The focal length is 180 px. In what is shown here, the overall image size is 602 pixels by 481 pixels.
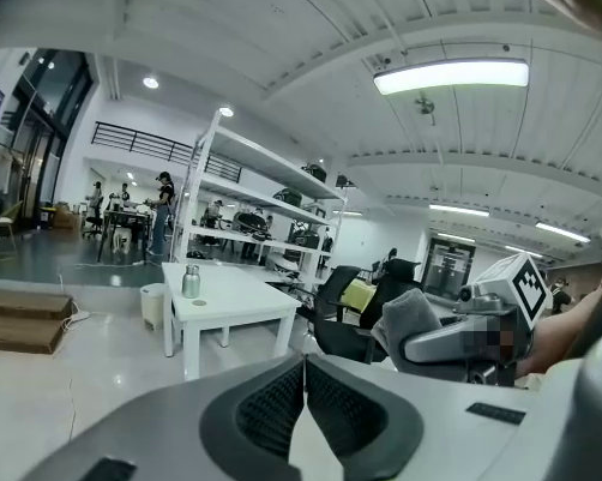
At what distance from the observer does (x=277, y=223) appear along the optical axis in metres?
5.810

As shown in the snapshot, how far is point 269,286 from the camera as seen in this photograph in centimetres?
112.1

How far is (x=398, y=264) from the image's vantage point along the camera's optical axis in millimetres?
1410

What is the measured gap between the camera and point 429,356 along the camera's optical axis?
123 mm

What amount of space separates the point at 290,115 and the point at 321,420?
120.97 inches

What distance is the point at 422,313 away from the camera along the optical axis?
14.8 centimetres

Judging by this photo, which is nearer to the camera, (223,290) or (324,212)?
(223,290)

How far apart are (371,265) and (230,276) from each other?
5269 mm

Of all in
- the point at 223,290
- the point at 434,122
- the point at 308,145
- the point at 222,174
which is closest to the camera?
the point at 223,290

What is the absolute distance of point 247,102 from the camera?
2.187 m

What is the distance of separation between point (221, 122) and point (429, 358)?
3.766 meters

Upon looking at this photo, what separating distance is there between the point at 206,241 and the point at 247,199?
469.3cm

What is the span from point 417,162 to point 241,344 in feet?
11.276

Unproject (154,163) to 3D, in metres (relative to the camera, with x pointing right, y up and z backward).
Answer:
(-5.070, 2.844, -5.211)

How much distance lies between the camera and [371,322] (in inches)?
52.06

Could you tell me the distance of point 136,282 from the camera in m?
1.657

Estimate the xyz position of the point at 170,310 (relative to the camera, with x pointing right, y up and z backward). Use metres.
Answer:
(-0.927, -0.466, -1.059)

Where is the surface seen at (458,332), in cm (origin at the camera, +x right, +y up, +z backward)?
(14.4, -7.9, -11.9)

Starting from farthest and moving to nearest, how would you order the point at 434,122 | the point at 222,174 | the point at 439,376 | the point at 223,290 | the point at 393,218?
the point at 222,174 → the point at 393,218 → the point at 434,122 → the point at 223,290 → the point at 439,376

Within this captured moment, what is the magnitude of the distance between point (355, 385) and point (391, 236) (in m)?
5.993

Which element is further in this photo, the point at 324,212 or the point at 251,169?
the point at 324,212

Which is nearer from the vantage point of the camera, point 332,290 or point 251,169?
point 332,290

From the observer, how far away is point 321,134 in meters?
2.829
